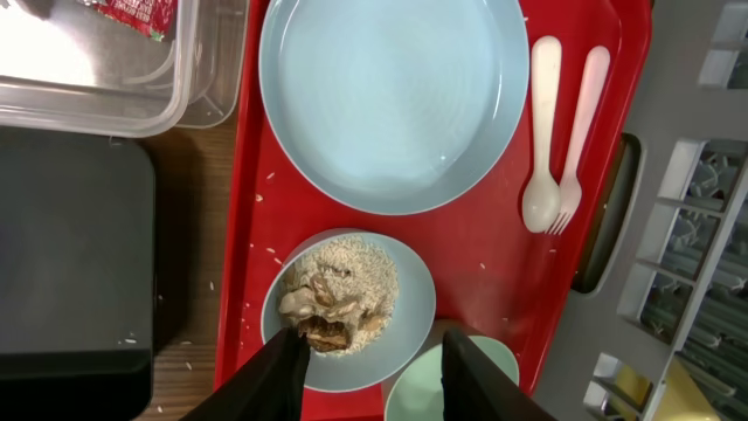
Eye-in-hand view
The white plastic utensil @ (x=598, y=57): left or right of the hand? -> right
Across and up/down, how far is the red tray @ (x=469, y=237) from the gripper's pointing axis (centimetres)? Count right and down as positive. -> 8.0, 8.8
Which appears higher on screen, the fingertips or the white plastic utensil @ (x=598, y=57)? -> the white plastic utensil @ (x=598, y=57)
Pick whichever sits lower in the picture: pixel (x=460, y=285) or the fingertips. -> the fingertips
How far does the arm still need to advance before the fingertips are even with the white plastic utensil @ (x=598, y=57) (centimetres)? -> 25.0
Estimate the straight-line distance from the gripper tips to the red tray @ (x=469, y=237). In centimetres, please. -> 23.7
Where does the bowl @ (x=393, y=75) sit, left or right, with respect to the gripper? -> right
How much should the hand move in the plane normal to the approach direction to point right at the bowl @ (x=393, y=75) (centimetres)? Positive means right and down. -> 1.3, -4.1
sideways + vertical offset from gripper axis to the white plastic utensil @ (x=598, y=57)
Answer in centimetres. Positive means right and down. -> 17.7, -5.1
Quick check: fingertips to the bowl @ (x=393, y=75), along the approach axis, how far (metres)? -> 0.205
